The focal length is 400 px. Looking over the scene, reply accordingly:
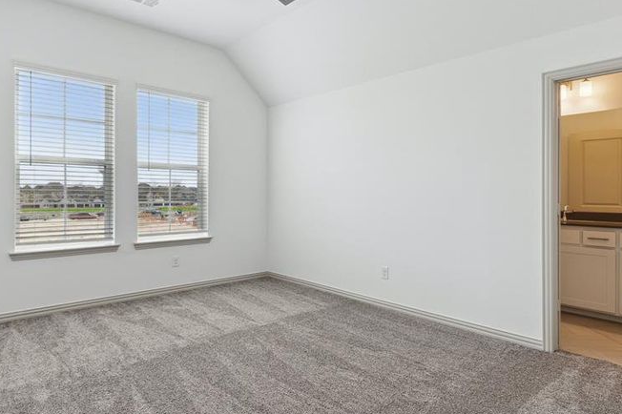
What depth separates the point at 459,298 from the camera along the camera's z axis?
12.5 ft

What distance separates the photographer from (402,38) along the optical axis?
3.84m

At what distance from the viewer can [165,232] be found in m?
4.82

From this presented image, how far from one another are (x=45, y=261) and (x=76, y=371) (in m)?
1.64

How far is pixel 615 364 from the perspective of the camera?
310 centimetres

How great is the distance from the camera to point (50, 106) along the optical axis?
3839 mm

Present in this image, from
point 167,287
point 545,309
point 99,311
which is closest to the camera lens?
point 545,309

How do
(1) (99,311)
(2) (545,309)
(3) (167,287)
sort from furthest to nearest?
1. (3) (167,287)
2. (1) (99,311)
3. (2) (545,309)

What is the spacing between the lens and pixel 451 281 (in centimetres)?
388

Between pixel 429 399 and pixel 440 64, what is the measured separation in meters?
2.91

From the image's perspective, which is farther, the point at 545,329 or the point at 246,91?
the point at 246,91

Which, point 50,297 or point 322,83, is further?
point 322,83

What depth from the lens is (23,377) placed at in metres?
2.55

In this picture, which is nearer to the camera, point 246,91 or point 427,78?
point 427,78

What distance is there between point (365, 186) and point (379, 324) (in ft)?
4.98

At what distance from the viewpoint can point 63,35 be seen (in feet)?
12.6

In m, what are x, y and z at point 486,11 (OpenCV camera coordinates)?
(1.39, -1.56, 3.27)

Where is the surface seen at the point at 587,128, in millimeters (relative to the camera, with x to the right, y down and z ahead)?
(2959, -856, 4546)

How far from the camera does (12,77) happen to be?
3.54 metres

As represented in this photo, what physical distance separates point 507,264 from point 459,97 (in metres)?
1.53

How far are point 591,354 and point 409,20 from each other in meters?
3.10

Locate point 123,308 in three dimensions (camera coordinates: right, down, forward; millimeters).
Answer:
(-1966, 1060, 4101)

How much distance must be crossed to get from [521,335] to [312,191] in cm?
274
